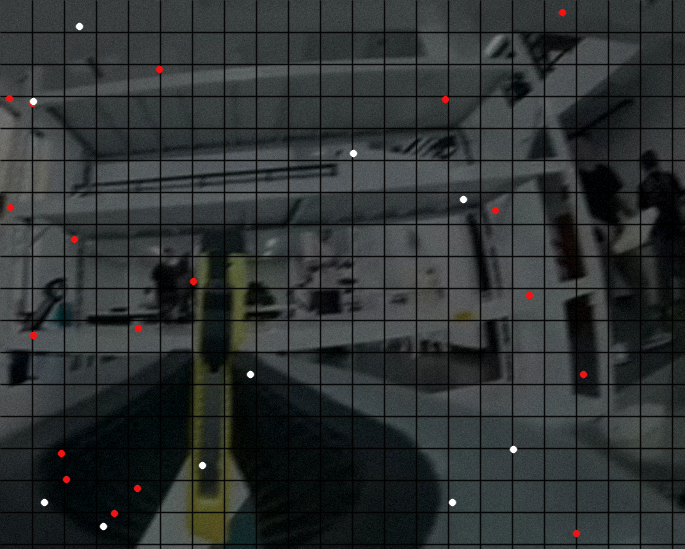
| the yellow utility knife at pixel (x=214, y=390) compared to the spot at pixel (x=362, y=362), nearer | The yellow utility knife at pixel (x=214, y=390) |
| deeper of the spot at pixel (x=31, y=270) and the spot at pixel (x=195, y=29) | The spot at pixel (x=31, y=270) |
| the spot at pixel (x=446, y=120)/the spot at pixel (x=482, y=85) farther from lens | The spot at pixel (x=446, y=120) |
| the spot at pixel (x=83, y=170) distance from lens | 127 cm |
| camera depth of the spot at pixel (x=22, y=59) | 122 cm |
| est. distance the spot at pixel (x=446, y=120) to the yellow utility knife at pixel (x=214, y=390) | 183 cm |
